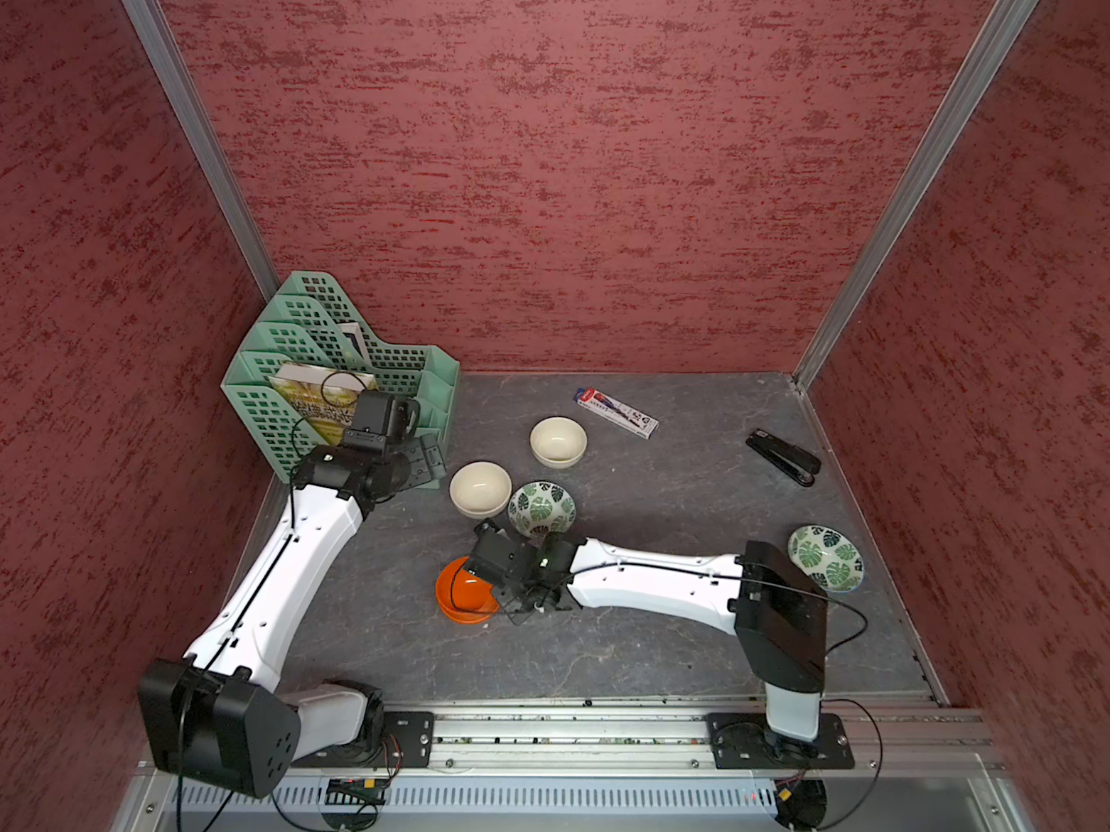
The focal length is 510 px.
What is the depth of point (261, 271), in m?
1.019
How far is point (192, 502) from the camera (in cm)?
84.4
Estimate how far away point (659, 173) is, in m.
0.895
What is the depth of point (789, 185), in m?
0.916
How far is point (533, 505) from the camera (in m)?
0.993
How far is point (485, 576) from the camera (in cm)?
64.6
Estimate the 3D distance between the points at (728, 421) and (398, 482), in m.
0.782
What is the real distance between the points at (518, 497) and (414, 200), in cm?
57.6
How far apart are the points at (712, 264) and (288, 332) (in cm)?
83.2
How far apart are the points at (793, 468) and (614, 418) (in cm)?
37.7
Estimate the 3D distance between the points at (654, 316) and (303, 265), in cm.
74.5
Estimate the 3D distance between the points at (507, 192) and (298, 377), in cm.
48.4
